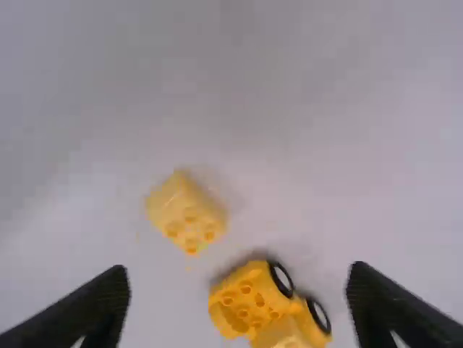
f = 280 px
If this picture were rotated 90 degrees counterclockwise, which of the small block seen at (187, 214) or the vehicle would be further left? the small block
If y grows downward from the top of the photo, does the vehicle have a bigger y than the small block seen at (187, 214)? yes
